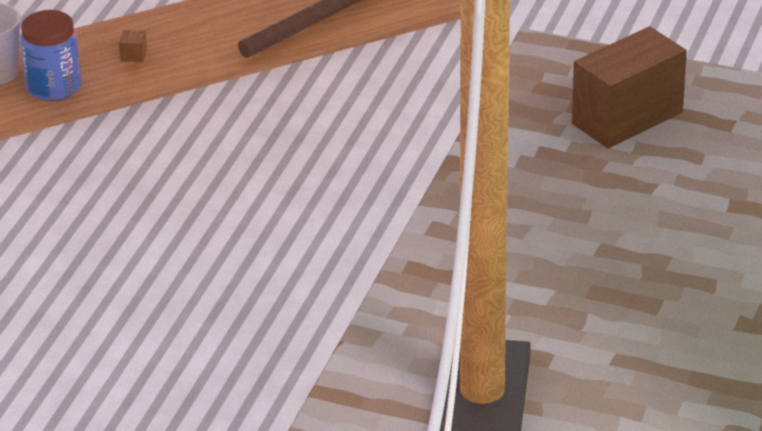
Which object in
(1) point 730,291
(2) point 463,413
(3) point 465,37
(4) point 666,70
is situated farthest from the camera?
(4) point 666,70

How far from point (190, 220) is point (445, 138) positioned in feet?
1.179

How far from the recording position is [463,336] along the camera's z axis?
1.718 meters

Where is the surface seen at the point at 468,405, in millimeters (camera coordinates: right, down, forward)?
(55, 119, 1741)

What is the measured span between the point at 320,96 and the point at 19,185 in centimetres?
42.0

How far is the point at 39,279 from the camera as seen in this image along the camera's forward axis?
10.996ft

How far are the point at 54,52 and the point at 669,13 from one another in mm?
845

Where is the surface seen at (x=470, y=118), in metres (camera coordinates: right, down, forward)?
(0.050, -0.053, 1.536)

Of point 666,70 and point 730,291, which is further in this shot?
point 666,70

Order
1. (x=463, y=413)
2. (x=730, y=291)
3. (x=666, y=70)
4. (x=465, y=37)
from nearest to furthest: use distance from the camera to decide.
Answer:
(x=465, y=37) < (x=463, y=413) < (x=730, y=291) < (x=666, y=70)

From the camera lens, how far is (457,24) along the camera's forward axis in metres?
3.776

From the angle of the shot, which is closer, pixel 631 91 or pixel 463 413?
pixel 463 413

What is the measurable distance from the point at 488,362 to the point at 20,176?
187.6 cm

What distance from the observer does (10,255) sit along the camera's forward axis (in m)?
3.390

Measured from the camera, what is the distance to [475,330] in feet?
5.602

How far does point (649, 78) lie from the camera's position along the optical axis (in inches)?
77.52

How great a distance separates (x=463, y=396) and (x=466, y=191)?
0.842 ft

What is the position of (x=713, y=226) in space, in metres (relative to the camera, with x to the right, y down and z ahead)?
(0.229, 0.008, 1.906)

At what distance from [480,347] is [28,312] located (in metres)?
1.659

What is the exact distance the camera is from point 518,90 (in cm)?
203.9

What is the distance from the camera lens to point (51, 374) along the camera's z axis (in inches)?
126.45

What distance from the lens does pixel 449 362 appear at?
1.454 m
